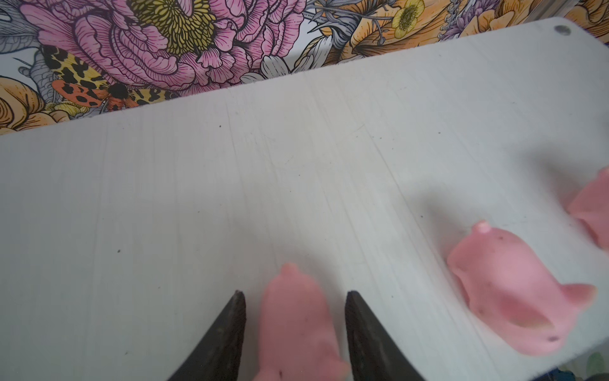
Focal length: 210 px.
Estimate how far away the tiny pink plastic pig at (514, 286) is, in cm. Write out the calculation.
True span ≈ 3.3 cm
Edge pixels: (489, 326), (535, 255)
Span in pixels = √((535 - 489)² + (326 - 255)²) = 85 px
Depth = focal length · true span / span in pixels = 210 · 3.3 / 85 = 8.2 cm
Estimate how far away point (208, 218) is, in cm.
11.9
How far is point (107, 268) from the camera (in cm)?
10.7
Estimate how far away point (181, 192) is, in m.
0.125
